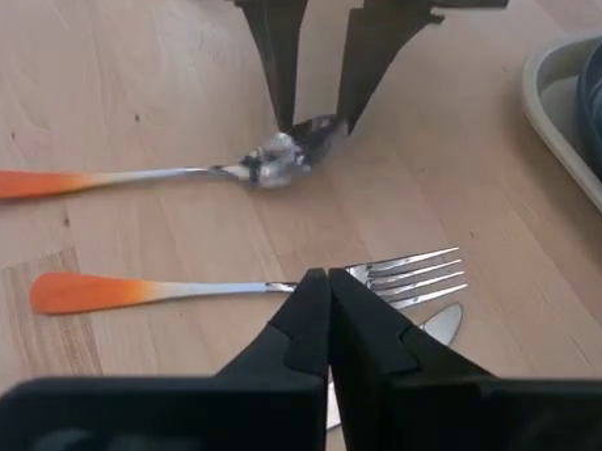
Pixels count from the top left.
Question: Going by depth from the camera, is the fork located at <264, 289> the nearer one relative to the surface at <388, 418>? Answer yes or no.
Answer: No

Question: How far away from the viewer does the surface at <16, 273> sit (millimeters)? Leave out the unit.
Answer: 207

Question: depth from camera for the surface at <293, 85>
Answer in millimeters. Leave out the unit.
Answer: 226

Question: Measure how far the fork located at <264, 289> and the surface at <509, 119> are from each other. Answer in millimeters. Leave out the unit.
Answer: 197

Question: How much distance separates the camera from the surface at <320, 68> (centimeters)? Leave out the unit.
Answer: 28.6

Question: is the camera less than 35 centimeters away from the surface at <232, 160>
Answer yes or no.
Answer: Yes

